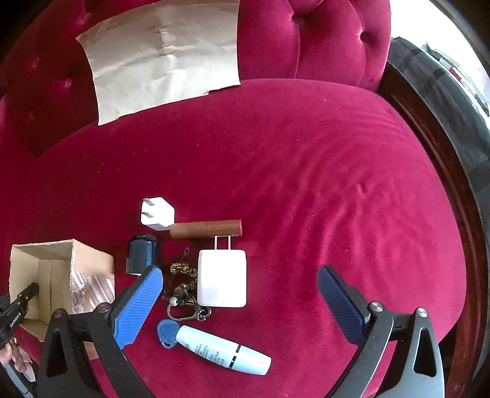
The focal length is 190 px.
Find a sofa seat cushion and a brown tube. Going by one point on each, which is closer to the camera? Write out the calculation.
Sofa seat cushion: at (306, 183), depth ≈ 20.7 cm
Brown tube: at (206, 229), depth ≈ 17.7 cm
Compare the depths: 17.7 < 20.7
Closer: brown tube
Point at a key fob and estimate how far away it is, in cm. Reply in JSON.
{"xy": [167, 332], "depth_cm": 14.6}
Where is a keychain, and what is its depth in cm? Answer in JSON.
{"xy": [183, 288], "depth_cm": 15.6}
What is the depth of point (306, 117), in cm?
25.2
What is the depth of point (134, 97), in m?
0.277
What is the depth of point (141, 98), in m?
0.280
